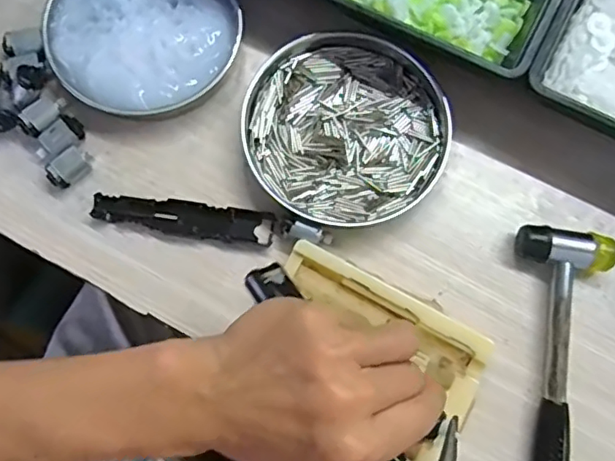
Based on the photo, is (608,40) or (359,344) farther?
(608,40)

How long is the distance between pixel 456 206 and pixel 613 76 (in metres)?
0.132

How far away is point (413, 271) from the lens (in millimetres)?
383

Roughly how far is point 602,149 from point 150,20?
327mm

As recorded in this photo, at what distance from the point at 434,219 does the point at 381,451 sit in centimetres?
17.9

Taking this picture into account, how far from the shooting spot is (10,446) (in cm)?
26.2

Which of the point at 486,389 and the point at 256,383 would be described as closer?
the point at 256,383

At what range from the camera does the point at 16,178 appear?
0.392 m

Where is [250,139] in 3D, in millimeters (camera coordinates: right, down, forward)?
(-39, -61, 388)

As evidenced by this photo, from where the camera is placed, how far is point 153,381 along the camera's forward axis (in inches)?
10.80

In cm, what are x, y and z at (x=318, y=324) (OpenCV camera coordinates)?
(0.5, 4.4, 26.7)

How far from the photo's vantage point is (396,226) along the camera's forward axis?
0.389 metres

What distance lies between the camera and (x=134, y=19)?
40.5 cm

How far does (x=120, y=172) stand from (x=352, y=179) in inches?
6.28

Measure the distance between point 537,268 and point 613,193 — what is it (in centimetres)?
8.3

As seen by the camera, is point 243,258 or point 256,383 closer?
point 256,383

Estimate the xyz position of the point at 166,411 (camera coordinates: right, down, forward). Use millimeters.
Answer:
(-67, 86, 273)

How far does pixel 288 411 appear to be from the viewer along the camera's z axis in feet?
0.835

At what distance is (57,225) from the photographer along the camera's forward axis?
1.255 feet

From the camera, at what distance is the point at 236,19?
40.4 cm

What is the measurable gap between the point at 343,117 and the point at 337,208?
0.066 m
